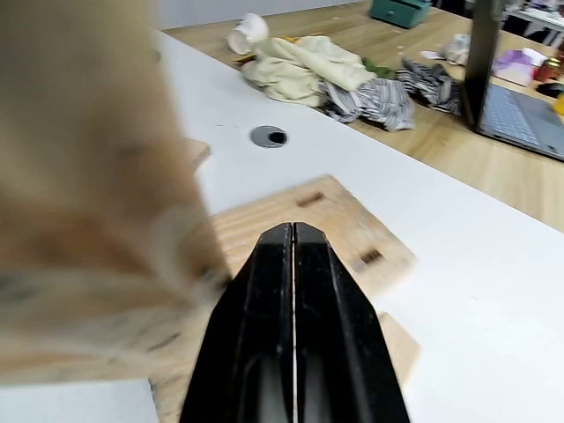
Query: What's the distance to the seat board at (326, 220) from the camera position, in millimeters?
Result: 304 millimeters
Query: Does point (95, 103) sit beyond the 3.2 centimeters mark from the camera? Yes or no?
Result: Yes
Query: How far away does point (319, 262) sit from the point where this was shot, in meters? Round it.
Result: 0.07 meters
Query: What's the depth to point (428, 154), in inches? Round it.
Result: 18 inches
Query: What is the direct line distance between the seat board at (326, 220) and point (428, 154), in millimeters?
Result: 278 millimeters
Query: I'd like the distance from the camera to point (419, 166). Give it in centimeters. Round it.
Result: 41 centimeters
